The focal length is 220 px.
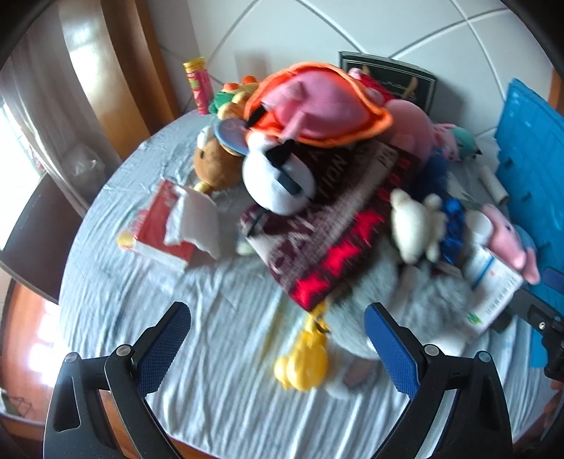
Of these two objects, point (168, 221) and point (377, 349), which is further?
point (168, 221)

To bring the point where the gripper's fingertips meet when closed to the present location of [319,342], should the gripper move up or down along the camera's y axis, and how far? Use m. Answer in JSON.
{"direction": "down", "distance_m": 0.067}

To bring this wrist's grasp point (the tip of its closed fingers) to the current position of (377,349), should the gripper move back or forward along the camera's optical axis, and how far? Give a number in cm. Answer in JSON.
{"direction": "back", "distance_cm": 4.2}

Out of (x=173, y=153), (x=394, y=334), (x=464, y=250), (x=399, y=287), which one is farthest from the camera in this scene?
(x=173, y=153)

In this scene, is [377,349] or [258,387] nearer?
[377,349]

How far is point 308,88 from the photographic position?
6.07 inches

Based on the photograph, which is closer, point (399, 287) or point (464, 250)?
point (399, 287)

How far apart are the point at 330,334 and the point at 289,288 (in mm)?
76

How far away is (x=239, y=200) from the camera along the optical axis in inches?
14.48

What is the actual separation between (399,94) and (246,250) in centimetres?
56.6

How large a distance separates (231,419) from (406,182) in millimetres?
336

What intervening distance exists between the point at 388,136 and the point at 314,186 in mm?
144

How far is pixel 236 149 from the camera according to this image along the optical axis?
0.252 meters

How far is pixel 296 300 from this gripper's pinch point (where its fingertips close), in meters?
0.057

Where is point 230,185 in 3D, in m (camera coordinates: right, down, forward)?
(-0.082, -0.095, 0.361)

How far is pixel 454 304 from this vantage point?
146 millimetres

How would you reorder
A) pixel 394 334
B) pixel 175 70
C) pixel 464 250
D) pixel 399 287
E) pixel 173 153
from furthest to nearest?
pixel 175 70 > pixel 173 153 > pixel 464 250 > pixel 399 287 > pixel 394 334

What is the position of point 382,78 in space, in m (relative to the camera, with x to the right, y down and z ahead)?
(0.272, -0.425, 0.400)

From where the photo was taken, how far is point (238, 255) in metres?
0.310

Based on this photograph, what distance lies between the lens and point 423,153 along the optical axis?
224 millimetres

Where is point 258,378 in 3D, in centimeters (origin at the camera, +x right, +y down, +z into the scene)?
(-2.3, 16.1, 21.7)

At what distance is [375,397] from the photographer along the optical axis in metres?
0.186

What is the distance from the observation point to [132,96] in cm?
53.3

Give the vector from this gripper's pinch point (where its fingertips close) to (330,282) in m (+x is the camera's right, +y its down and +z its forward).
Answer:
(0.043, 0.000, 0.042)

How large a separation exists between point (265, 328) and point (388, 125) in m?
0.262

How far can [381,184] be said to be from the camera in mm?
191

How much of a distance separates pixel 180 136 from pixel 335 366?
66.5cm
